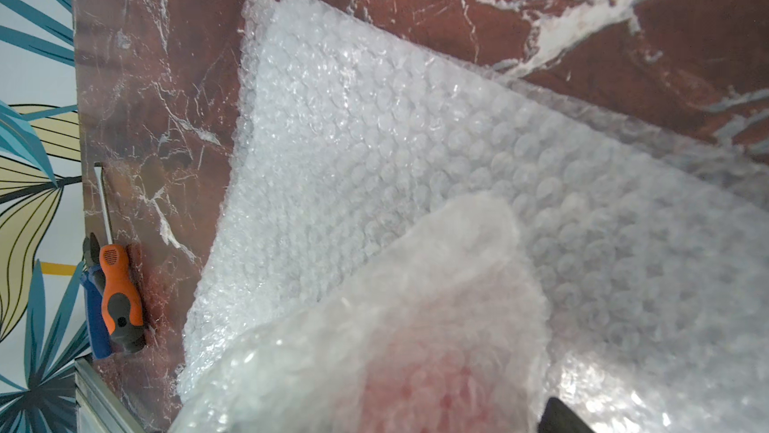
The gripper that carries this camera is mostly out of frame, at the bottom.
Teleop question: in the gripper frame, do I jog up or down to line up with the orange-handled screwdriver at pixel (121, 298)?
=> down
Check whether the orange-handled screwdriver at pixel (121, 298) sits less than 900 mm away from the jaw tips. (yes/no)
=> yes
